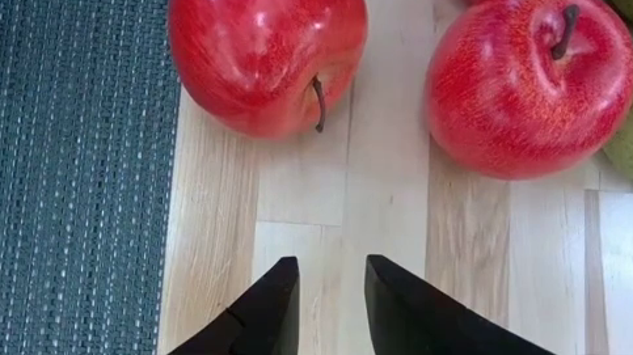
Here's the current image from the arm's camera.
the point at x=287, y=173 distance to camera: 0.214 metres
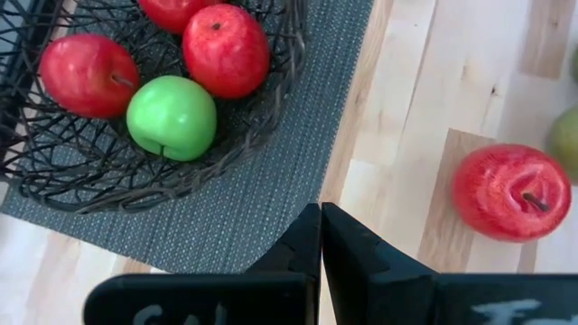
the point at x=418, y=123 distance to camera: 0.303 metres
